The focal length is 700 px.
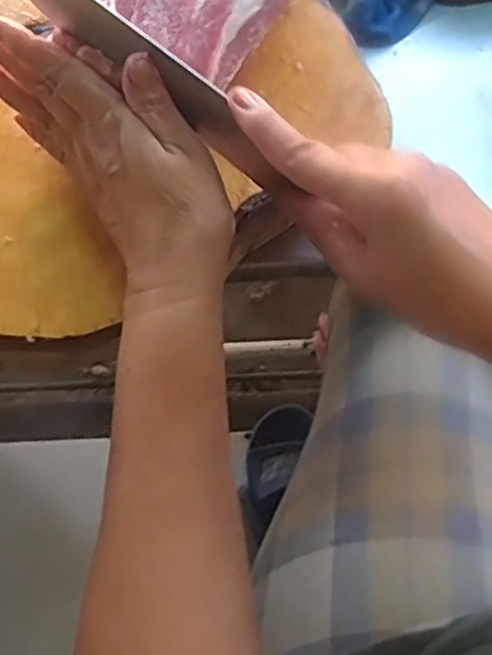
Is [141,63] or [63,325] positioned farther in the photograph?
[63,325]

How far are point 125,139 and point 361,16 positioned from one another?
27.1 cm

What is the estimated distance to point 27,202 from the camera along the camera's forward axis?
0.399 m

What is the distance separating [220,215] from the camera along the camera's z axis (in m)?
0.332

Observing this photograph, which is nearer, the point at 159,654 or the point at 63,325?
the point at 159,654

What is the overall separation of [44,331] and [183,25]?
18.0 cm

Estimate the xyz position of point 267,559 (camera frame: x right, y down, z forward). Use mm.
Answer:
(14, 142, 513)

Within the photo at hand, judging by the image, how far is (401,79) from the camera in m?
0.510

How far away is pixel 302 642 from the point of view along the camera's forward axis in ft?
1.494

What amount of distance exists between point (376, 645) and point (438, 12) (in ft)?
1.410

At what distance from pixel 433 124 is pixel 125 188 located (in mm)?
275

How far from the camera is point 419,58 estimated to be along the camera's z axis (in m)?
0.509

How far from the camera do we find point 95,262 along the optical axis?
0.391m

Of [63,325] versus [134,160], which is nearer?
[134,160]

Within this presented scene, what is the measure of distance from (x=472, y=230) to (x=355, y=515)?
8.90 inches

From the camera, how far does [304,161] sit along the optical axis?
309 mm

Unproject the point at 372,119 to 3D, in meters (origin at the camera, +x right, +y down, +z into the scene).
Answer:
(0.076, -0.125, 0.400)

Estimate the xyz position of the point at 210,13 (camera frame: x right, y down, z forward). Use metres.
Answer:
(-0.018, -0.164, 0.336)

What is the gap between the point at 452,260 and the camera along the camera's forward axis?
30.1cm

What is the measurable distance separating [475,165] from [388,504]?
237 millimetres

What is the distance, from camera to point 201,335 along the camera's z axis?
1.112 ft
